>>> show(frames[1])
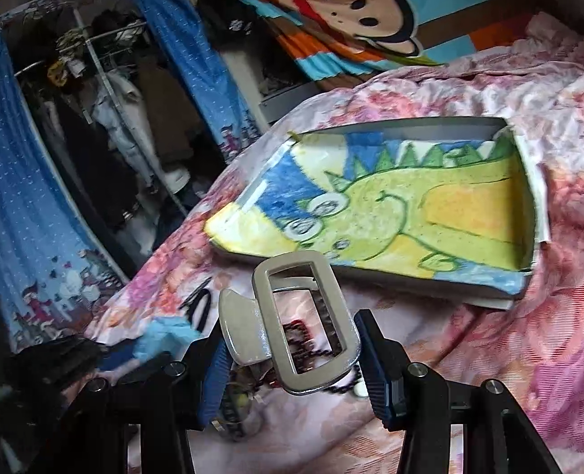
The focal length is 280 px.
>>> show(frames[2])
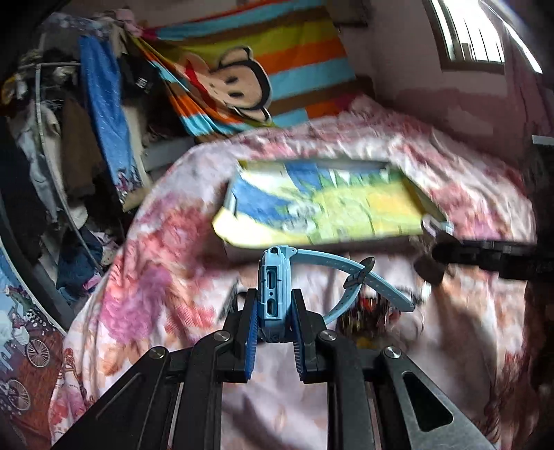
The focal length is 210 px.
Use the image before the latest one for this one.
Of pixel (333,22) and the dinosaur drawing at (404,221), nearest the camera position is the dinosaur drawing at (404,221).
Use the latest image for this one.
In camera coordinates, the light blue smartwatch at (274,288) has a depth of 10.9 centimeters.
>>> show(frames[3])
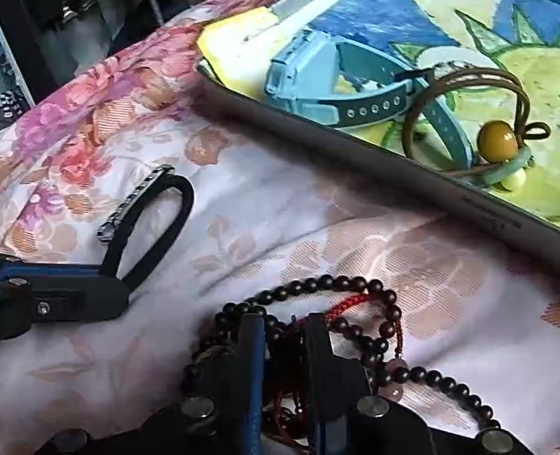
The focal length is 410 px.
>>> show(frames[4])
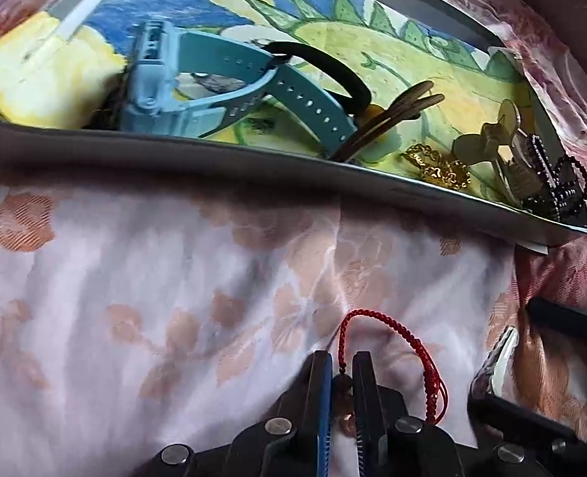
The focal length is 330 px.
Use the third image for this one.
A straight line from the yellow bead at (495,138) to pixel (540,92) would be 7.9 centimeters long.
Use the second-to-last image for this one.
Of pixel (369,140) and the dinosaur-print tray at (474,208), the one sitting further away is pixel (369,140).
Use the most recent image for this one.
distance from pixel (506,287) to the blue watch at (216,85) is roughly 19.3 centimeters
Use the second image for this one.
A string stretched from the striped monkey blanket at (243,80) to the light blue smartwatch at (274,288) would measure 167.3 centimeters.
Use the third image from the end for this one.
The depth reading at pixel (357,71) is 131.6 centimeters.
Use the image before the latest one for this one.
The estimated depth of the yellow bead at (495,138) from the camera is 14.9 centimeters.
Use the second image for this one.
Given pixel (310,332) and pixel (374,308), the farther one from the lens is pixel (374,308).
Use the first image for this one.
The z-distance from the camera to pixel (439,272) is 17.7 centimeters.
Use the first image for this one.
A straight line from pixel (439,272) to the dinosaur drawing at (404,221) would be 9.9 centimeters long.
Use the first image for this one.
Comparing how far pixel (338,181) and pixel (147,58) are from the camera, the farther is pixel (147,58).
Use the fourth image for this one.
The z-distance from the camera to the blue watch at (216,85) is 14.9 centimeters.
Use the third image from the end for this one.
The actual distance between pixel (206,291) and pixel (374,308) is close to 18.8 centimeters.
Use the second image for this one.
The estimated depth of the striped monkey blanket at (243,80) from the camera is 123.6 centimeters.
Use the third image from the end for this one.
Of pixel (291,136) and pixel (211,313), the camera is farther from pixel (291,136).
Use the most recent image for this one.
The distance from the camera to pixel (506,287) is 16.5 centimeters.
